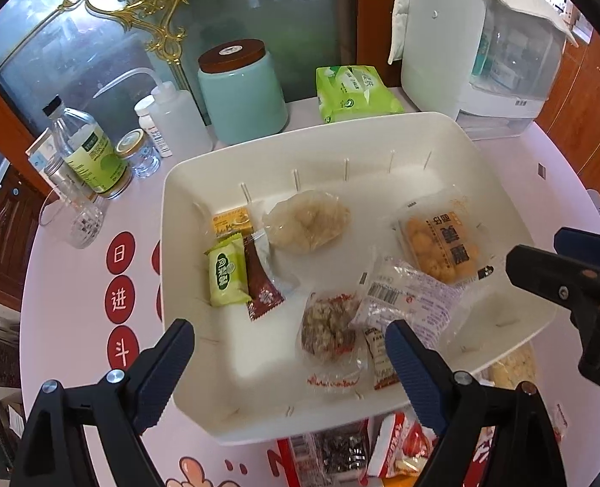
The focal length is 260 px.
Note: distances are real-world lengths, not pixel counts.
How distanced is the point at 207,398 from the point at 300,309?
119 mm

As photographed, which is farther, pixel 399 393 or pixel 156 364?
pixel 399 393

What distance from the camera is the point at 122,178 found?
333mm

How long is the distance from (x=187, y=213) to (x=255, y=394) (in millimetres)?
189

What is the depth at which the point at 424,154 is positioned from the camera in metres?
0.29

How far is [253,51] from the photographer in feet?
0.82

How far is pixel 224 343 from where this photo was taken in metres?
0.23

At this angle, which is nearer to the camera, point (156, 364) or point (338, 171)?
point (156, 364)

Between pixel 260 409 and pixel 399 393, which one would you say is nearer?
pixel 399 393

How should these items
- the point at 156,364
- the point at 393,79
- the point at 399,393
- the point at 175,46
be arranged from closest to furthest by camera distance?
1. the point at 156,364
2. the point at 399,393
3. the point at 175,46
4. the point at 393,79

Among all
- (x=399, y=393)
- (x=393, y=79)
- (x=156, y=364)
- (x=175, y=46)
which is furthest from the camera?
(x=393, y=79)

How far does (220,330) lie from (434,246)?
0.22 metres

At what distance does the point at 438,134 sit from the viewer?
0.26 meters

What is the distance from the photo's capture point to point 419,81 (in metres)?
0.31

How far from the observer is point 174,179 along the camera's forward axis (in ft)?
0.76

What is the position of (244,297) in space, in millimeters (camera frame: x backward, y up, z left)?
(-232, -49, 50)

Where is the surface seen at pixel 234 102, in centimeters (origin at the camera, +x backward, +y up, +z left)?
(-28.5, 17.7, 7.9)

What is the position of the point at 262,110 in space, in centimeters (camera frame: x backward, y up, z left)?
(-31.0, 17.4, 4.8)

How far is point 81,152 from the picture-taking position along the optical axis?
249 millimetres

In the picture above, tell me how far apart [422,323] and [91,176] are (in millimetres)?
435

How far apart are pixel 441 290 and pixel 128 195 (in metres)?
0.42

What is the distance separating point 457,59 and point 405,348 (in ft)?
1.08

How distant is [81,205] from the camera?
0.31 metres
